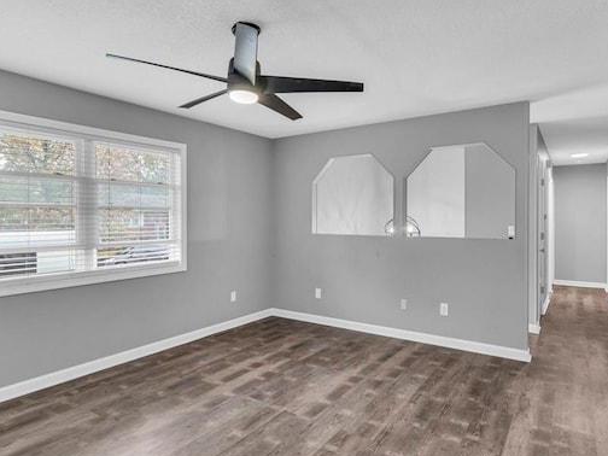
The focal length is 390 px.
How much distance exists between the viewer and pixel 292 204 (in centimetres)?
545

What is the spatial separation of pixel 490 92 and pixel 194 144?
312 cm

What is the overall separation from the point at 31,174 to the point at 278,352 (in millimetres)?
2674

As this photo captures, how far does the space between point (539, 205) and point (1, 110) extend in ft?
18.7

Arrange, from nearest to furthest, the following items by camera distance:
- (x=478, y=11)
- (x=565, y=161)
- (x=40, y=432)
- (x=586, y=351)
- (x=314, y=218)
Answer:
1. (x=478, y=11)
2. (x=40, y=432)
3. (x=586, y=351)
4. (x=314, y=218)
5. (x=565, y=161)

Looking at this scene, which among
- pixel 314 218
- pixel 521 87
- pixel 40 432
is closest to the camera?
pixel 40 432

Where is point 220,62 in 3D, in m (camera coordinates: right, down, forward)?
(-0.60, -1.20, 2.86)

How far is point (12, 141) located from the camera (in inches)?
124

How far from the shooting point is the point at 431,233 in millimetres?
5482

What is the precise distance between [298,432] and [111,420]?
129 cm

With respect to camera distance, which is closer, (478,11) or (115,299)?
(478,11)

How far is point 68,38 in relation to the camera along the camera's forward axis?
2.54m

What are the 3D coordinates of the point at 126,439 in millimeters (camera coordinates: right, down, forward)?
(-1095, 1310, 2491)

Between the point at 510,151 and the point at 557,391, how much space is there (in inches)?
85.8

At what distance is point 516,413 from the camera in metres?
2.66

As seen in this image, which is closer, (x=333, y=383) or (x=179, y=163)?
(x=333, y=383)

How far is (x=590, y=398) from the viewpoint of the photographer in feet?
9.38

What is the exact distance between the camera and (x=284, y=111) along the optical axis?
8.76 ft

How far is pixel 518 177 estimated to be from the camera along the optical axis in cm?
369

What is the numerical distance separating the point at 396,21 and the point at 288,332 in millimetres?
3614

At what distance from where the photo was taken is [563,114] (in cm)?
403

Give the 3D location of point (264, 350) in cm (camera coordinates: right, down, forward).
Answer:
(-40, 128, 412)

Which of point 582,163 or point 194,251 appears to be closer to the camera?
point 194,251
